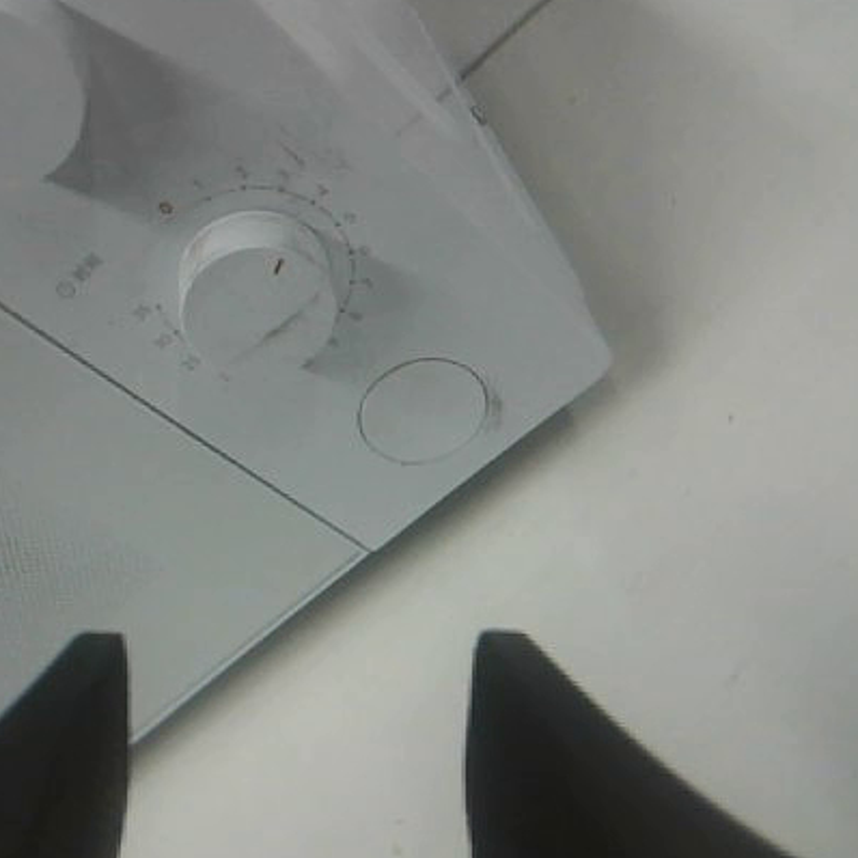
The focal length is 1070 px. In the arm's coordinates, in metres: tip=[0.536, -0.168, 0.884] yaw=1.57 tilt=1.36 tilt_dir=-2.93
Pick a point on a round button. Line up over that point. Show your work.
Round button: at (425, 408)
Going straight down, the gripper lands: below the image
Error right in the image: about -0.024 m
Error up in the image: about 0.154 m
Image right, in the arm's axes = (cos(yaw), sin(yaw)) = (cos(1.57), sin(1.57)) = (0.001, 1.000)
Image up, in the arm's axes = (-sin(yaw), cos(yaw)) = (-1.000, 0.001)
Move = error right * image right + error up * image up = -0.024 * (0.001, 1.000) + 0.154 * (-1.000, 0.001) = (-0.154, -0.024) m
New position = tip + move = (0.536, -0.168) + (-0.154, -0.024) = (0.382, -0.192) m
Length of the move = sqrt((-0.154)^2 + (-0.024)^2) = 0.156 m
Lined up before moving (within 0.02 m)? 0.156 >= 0.02, so no
